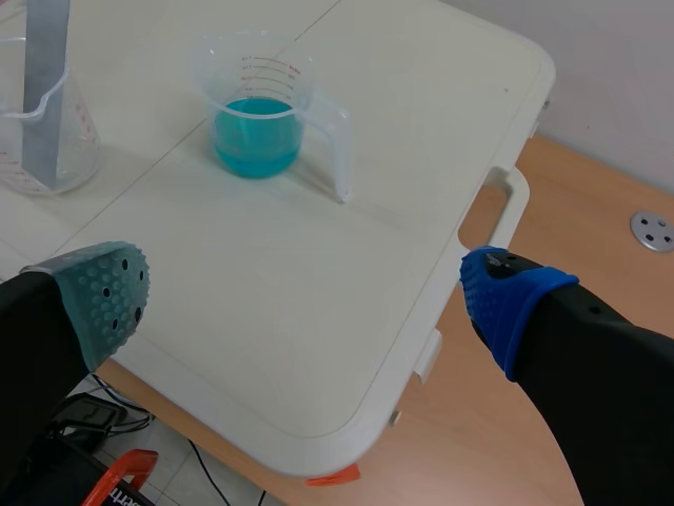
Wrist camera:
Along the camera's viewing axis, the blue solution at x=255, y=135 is 31.6cm out.
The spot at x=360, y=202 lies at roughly 36.4cm from the camera.
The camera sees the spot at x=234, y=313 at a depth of 30.5cm.
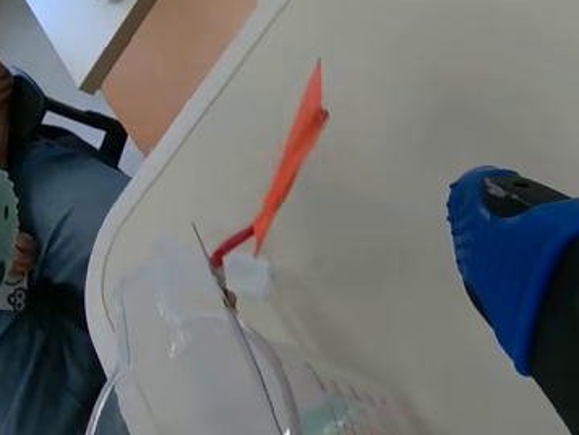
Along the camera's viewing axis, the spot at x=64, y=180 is 111.3cm out.
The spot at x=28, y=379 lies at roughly 112.2cm from the camera.
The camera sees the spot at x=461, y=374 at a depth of 23.0cm.
